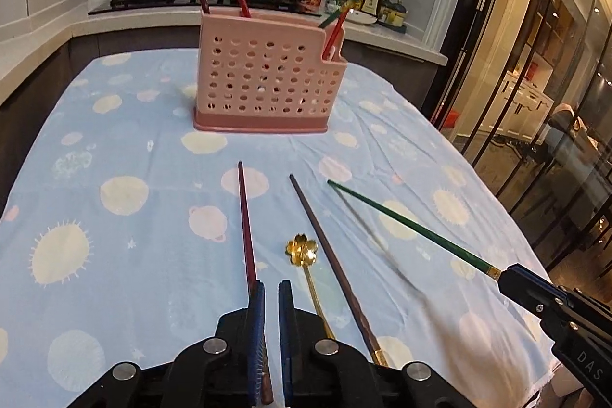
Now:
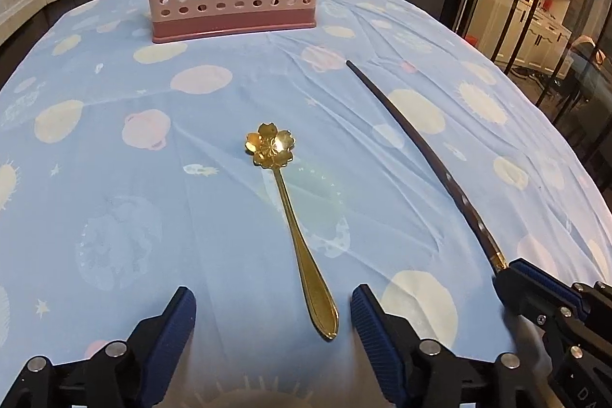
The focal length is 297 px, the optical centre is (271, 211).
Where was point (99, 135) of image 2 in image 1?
[167, 220]
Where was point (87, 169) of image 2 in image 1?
[163, 249]
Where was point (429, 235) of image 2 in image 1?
[399, 314]
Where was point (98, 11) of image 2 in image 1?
[130, 69]
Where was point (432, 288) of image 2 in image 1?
[399, 347]
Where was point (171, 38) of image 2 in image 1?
[211, 128]
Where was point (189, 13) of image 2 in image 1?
[231, 110]
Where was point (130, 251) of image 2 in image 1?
[211, 319]
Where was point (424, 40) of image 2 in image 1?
[411, 145]
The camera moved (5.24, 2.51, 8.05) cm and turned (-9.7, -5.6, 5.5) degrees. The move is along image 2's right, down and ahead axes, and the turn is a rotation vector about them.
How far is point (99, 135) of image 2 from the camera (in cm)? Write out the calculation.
Same point in image 1: (167, 220)
Lens distortion: too large to triangulate
Depth ≈ 17.7 cm
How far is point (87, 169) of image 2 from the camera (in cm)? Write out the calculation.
Same point in image 1: (163, 249)
Lens distortion: too large to triangulate
Depth ≈ 16.1 cm
